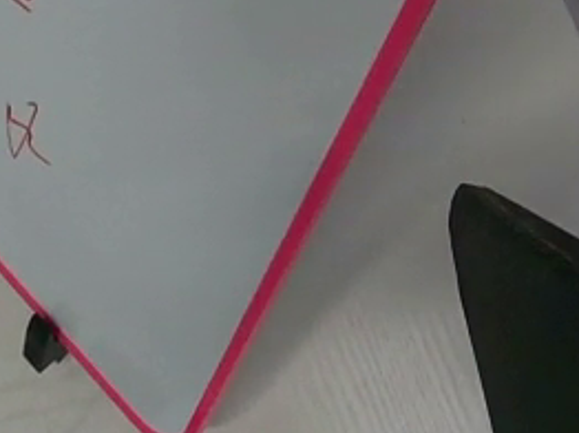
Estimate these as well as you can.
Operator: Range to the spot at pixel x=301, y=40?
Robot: approximately 23.7 cm
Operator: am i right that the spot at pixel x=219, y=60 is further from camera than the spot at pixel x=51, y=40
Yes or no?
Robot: no
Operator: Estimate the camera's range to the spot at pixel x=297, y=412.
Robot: approximately 38.5 cm
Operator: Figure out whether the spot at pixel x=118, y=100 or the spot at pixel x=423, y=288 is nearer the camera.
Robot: the spot at pixel x=118, y=100
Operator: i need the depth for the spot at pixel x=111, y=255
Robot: approximately 33.8 cm
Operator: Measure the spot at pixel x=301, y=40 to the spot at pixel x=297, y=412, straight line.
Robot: approximately 19.8 cm
